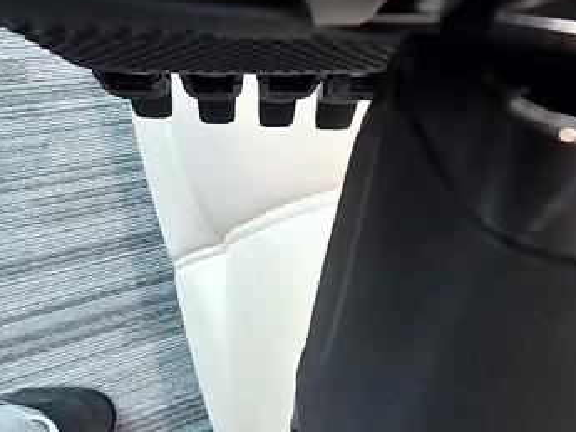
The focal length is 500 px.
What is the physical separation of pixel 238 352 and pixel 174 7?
41.0 cm

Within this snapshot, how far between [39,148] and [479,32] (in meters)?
0.625

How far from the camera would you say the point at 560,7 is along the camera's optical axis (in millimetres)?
48

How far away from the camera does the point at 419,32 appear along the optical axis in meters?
0.057

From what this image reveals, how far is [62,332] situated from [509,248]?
1.976 ft

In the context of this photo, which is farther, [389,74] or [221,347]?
[221,347]

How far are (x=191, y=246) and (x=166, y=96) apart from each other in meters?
0.388

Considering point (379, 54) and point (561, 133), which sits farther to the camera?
point (379, 54)

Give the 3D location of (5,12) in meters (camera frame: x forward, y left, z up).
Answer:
(0.053, 0.032, 0.023)

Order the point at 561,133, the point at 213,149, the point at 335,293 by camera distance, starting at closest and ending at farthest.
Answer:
the point at 561,133 → the point at 335,293 → the point at 213,149

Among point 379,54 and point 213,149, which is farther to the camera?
point 213,149

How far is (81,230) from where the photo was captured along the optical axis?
23.21 inches

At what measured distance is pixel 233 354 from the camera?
447 mm

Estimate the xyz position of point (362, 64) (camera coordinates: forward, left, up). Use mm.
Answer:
(72, -11, 22)

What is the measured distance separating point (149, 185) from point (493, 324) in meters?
0.580

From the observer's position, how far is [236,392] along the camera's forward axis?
46.3 cm

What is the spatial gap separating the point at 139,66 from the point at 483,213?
2.30 inches

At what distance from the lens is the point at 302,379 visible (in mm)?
78

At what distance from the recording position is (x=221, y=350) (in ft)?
1.560

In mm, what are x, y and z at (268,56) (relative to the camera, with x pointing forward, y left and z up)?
(71, 3, 23)

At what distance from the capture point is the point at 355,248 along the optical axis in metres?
0.061

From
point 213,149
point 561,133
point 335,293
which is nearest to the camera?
point 561,133

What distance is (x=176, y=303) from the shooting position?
0.619 meters
